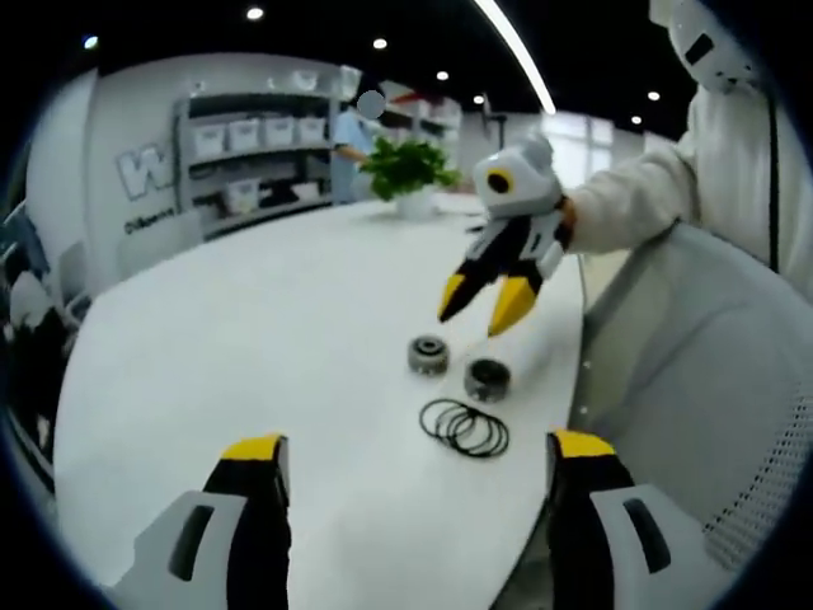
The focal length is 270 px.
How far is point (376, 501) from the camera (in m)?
0.144
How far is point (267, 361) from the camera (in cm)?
26.2
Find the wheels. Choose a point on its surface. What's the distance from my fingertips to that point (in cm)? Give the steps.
Where the fingertips would meet: pixel (419, 438), depth ≈ 11.6 cm
Wheels: pixel (430, 355), depth ≈ 25.2 cm
Forward = object depth - fingertip depth = 25.2 - 11.6 = 13.6 cm
Right of the fingertips ≈ 1.4 cm
Down from the fingertips ≈ -1.8 cm
Straight-line distance = sqrt(forward^2 + right^2 + down^2) = sqrt(13.6^2 + 1.4^2 + (-1.8)^2) = 13.8 cm
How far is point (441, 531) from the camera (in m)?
0.124
